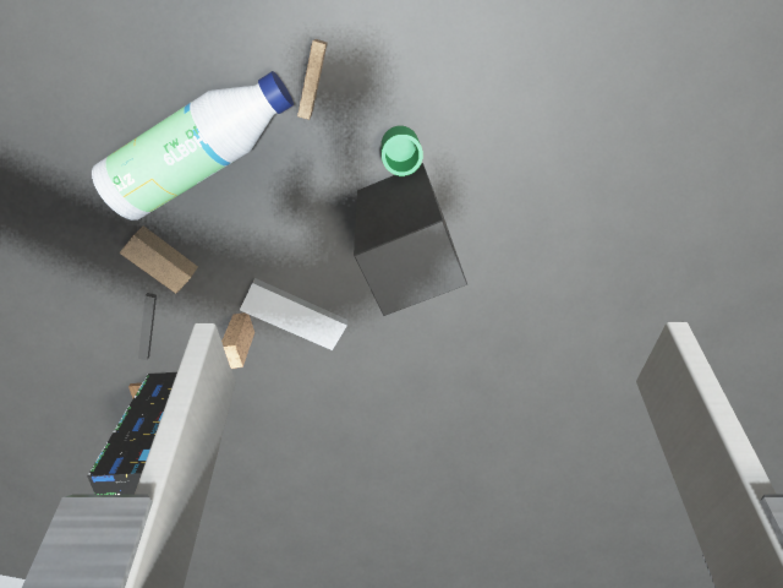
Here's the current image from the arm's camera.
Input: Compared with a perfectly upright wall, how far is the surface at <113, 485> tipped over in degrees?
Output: 90°
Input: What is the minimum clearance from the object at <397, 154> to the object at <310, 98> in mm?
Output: 64 millimeters
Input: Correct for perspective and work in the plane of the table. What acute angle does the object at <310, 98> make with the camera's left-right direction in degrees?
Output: 74°
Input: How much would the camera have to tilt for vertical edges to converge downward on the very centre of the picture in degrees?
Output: 28°
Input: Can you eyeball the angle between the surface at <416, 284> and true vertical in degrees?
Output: 90°
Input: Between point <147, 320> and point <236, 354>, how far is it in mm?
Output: 116 millimeters
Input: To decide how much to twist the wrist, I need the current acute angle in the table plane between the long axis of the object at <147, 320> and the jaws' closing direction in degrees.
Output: 72°
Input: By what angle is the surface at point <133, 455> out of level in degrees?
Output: 90°
